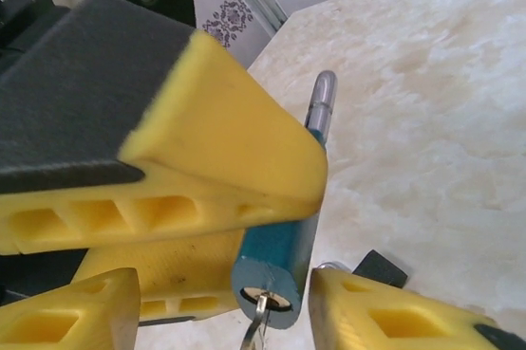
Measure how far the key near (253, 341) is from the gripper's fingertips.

About 1.9 cm

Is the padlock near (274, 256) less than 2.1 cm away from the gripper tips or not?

No

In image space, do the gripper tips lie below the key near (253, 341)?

No

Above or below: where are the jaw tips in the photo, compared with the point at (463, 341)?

Above

